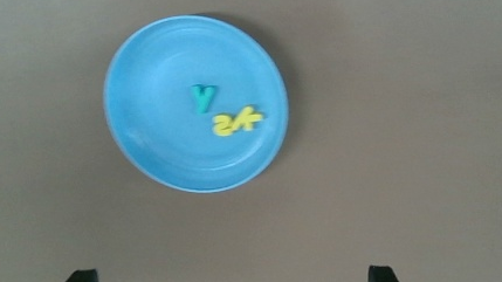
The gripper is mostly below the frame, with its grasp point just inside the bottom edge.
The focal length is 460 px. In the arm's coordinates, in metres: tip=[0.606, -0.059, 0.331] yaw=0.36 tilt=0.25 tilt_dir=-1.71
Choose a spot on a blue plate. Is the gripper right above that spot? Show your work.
Blue plate: at (163, 139)
Spot straight below the gripper: (292, 66)
Error right in the image: about -0.148 m
Error up in the image: about -0.085 m
Image right, in the arm's axes = (cos(yaw), sin(yaw)) = (cos(0.36), sin(0.36)) = (0.936, 0.352)
Image up, in the arm's axes = (-sin(yaw), cos(yaw)) = (-0.352, 0.936)
Move = error right * image right + error up * image up = -0.148 * (0.936, 0.352) + (-0.085) * (-0.352, 0.936) = (-0.109, -0.132) m
Target = tip + move = (0.606, -0.059) + (-0.109, -0.132) = (0.497, -0.191) m
Distance to move = sqrt((-0.109)^2 + (-0.132)^2) = 0.171 m
Lined up (within 0.02 m)? 0.171 >= 0.02, so no
